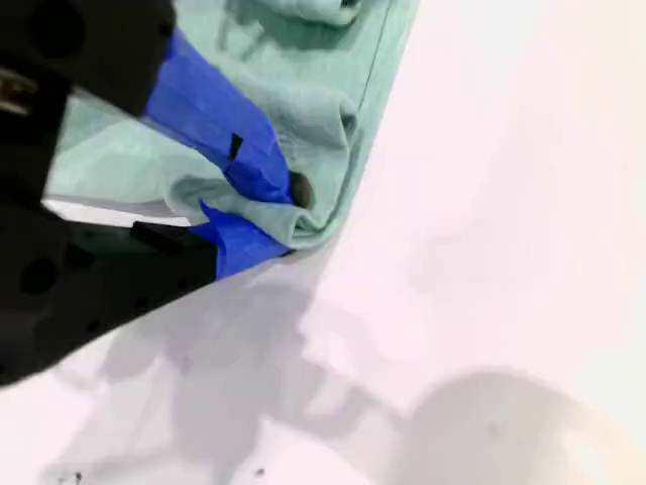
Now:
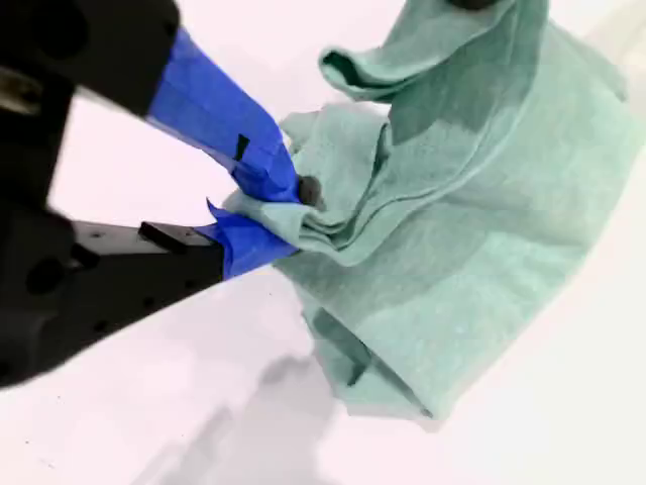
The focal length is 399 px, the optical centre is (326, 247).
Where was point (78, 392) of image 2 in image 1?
out of view
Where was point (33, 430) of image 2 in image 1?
out of view
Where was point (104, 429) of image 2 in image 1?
out of view
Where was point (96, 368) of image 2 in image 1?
out of view
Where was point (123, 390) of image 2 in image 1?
out of view
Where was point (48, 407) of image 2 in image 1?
out of view
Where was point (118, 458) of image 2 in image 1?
out of view
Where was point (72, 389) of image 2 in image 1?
out of view
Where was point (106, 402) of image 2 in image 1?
out of view
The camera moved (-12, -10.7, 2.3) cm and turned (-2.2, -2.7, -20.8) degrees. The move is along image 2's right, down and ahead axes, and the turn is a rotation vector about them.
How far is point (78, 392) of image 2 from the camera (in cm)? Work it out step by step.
Same point in image 1: out of view, so can't triangulate
Estimated depth ≈ 24.3 cm
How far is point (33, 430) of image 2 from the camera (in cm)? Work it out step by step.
Same point in image 1: out of view, so can't triangulate
Estimated depth ≈ 24.6 cm
